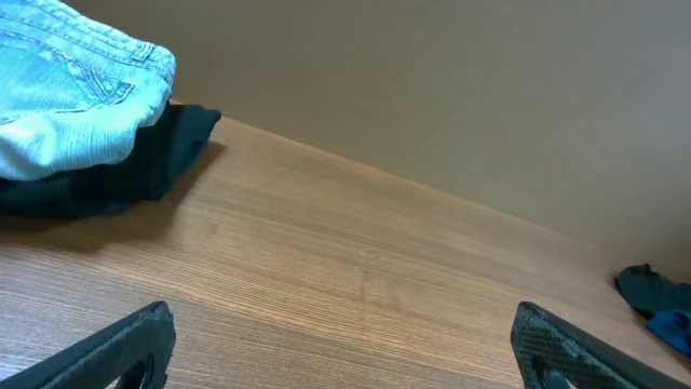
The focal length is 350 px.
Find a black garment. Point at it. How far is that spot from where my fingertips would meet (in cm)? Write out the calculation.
Where the fingertips would meet: at (342, 319), depth ≈ 9.5 cm
Black garment: at (99, 189), depth ≈ 28.5 cm
Forward = object depth − fingertip depth = 28.5 − 9.5 = 19.0 cm
Right of the fingertips ≈ -20.2 cm
Down from the fingertips ≈ -3.8 cm
Total distance = √(forward² + right² + down²) = √(19.0² + (-20.2)² + (-3.8)²) = 28.0 cm
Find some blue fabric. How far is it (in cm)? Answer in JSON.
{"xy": [87, 77], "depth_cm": 35.0}
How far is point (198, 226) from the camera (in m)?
0.355
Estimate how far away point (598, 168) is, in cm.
62.3
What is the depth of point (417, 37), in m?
0.523
